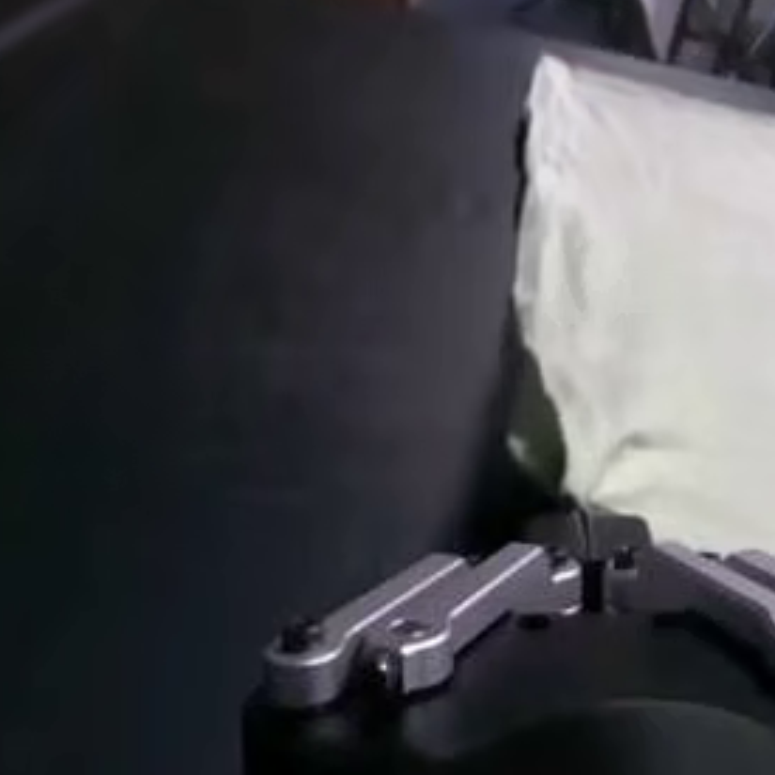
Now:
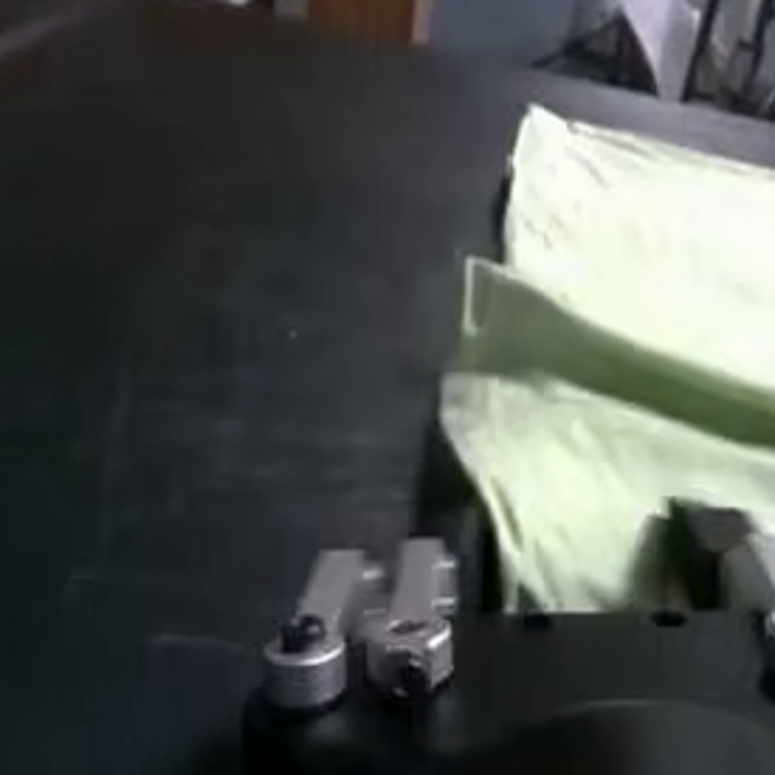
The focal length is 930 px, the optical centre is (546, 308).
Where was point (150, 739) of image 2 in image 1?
[238, 560]
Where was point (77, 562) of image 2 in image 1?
[171, 442]
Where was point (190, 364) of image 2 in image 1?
[239, 297]
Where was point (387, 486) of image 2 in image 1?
[399, 392]
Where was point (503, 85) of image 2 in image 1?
[493, 47]
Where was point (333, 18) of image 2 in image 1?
out of view
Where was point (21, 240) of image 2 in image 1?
[92, 193]
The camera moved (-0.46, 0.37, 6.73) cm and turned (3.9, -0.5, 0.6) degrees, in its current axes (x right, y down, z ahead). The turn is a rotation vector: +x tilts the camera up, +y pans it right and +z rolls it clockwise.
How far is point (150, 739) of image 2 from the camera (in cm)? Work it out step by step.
Match in image 1: (238, 560)
Lens distortion: small
With the camera's turn undone = (238, 560) rotated by (-3.9, 0.5, -0.6) degrees = (244, 632)
Shift in y = 632 - 739 = -107 px
Pixels from centre = 632 - 308 = 324 px
Depth = (focal length * move down - pixels from centre * move ahead) / shift = (930 * 0.37 - 324 * 6.73) / (-107) = (344.1 - 2180.52) / (-107) = -1836.42 / (-107) = 17.2 cm
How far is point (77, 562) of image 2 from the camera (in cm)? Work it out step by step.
Match in image 1: (171, 442)
Lens distortion: small
With the camera's turn undone = (171, 442) rotated by (-3.9, 0.5, -0.6) degrees = (178, 511)
Shift in x = 178 - 77 = 101 px
Pixels from centre = 178 - 546 = -368 px
Depth = (focal length * move right - pixels from centre * move ahead) / shift = (930 * (-0.46) - (-368) * 6.73) / 101 = (-427.8 - (-2476.64)) / 101 = 2048.84 / 101 = 20.3 cm
